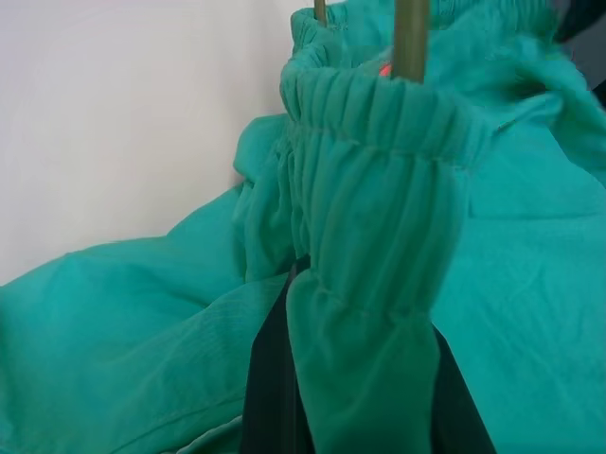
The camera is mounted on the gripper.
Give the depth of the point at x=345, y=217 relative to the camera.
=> 62 millimetres
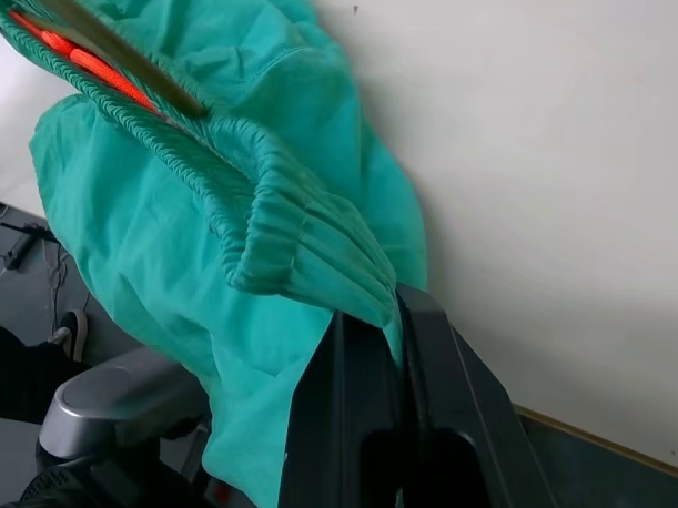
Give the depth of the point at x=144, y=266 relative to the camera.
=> 165 millimetres
